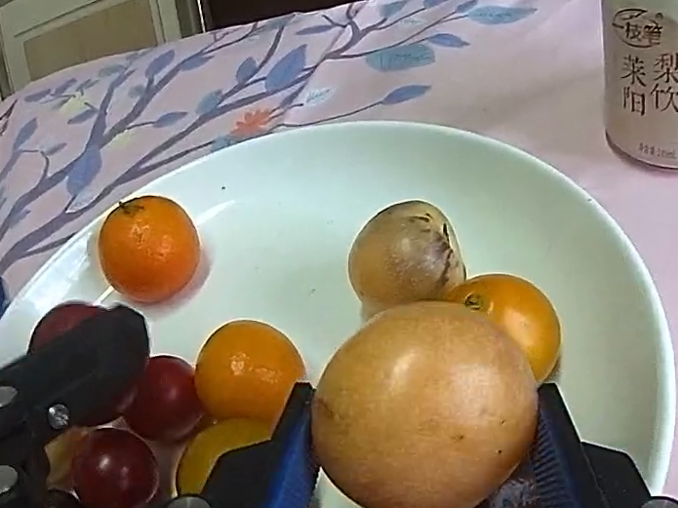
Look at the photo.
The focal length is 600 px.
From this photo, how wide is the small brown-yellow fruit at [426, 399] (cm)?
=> I'd put it at 4.3 centimetres.
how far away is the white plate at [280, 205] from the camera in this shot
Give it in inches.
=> Looks like 10.4 inches.
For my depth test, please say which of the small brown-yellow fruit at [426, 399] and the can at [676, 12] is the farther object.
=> The can, I'd say.
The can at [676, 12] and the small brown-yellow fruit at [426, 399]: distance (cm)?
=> Roughly 18.1 centimetres.
